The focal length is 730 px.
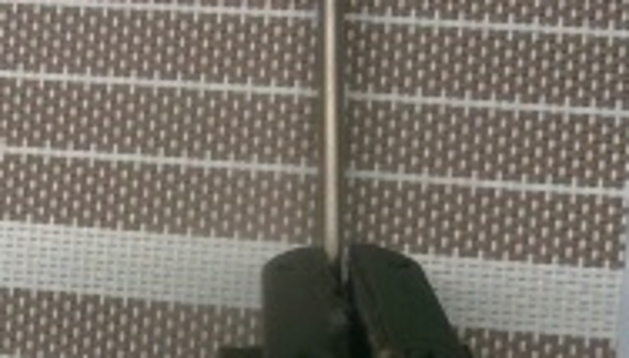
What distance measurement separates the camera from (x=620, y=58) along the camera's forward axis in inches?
4.80

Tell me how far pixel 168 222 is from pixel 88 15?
3.8cm

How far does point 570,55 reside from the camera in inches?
4.81

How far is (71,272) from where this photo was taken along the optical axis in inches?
4.66

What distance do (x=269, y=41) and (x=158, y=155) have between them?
26mm

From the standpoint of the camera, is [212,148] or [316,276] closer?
[316,276]

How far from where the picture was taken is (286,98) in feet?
0.40

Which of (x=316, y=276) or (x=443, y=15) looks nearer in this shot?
(x=316, y=276)

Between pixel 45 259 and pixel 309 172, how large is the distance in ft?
0.15

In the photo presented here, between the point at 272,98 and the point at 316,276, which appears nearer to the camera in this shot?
the point at 316,276

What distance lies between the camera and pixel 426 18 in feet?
0.40

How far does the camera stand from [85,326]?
117 millimetres

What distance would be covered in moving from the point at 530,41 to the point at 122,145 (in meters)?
0.07

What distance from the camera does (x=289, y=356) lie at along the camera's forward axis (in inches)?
2.89

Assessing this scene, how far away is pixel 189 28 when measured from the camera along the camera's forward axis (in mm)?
123

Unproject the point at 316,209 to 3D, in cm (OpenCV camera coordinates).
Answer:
(0.0, 0.5, 11.9)

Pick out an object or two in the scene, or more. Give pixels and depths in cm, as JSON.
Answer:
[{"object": "striped placemat", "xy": [61, 132], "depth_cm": 12.1}]

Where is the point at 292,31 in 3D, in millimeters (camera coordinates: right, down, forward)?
(-4, -24, 123)
